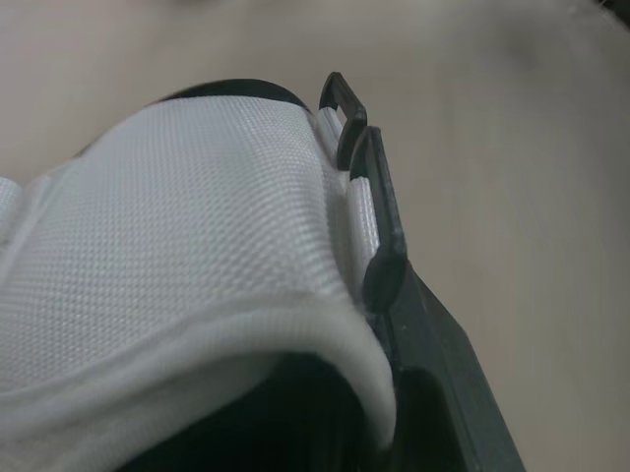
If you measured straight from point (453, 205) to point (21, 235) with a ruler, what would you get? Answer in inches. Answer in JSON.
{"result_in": 5.4}
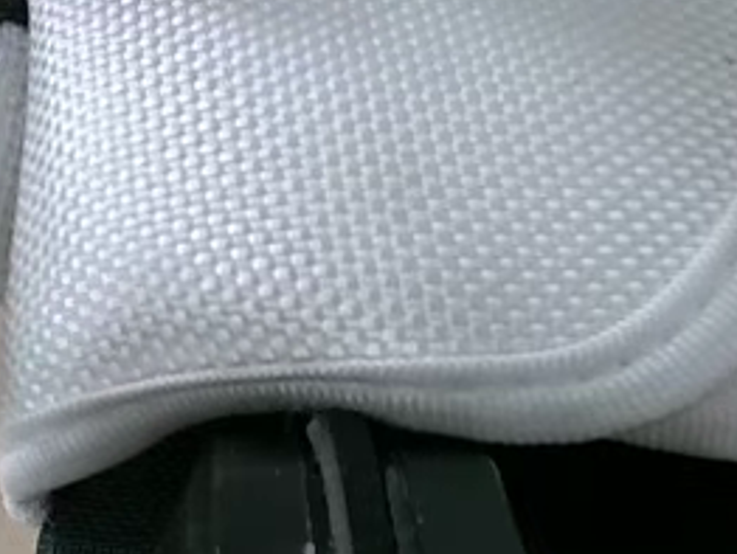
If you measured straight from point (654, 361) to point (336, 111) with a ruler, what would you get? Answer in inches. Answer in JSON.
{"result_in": 1.2}
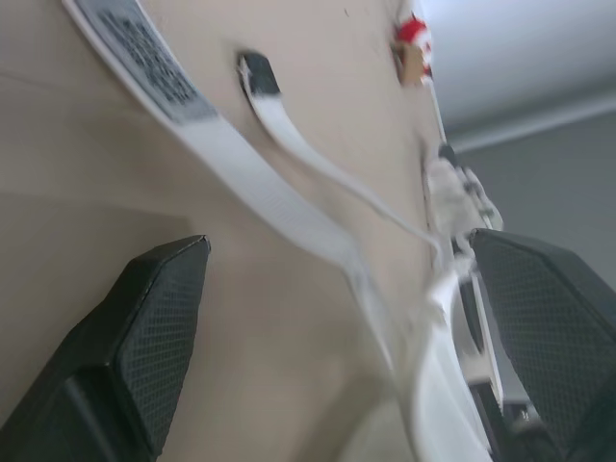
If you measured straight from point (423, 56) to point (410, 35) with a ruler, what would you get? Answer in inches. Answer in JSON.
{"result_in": 1.3}
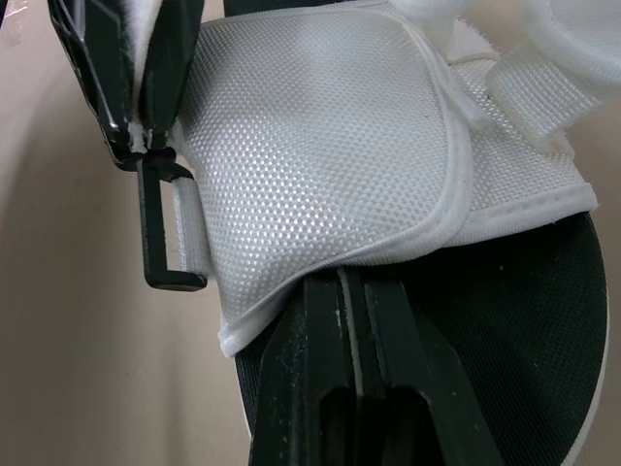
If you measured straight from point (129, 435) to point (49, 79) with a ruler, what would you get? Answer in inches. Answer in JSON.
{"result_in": 9.6}
